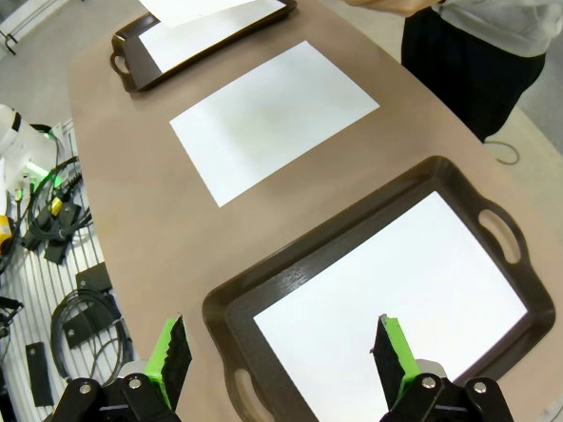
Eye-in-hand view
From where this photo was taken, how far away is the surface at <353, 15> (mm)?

1868

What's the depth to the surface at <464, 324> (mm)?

367

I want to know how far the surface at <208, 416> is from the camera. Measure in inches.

15.1

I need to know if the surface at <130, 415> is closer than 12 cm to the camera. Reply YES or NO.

YES

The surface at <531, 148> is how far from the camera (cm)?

133.1

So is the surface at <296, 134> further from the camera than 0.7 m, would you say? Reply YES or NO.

NO

